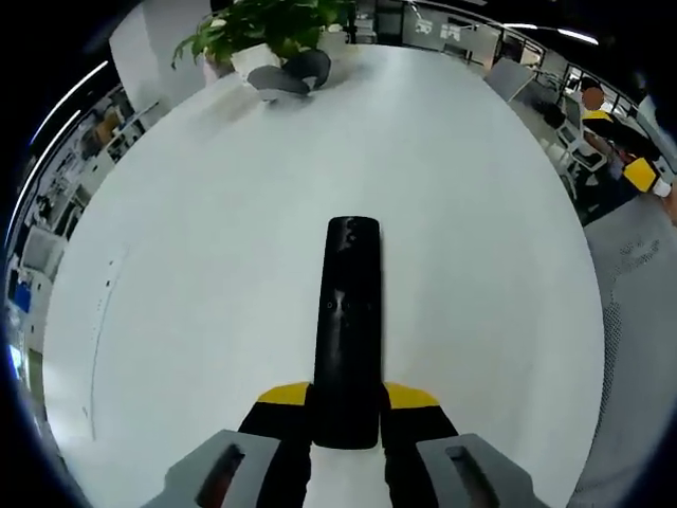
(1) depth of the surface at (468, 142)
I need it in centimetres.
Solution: Approx. 22.5 centimetres.
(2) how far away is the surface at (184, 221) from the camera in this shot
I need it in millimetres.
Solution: Approx. 182 millimetres.
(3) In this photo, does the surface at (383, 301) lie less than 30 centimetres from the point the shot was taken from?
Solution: Yes.
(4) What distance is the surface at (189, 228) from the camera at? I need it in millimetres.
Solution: Approx. 177 millimetres.
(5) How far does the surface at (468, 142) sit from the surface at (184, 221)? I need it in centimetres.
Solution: Approx. 35.0 centimetres.
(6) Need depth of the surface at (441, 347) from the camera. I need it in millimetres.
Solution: Approx. 128 millimetres.
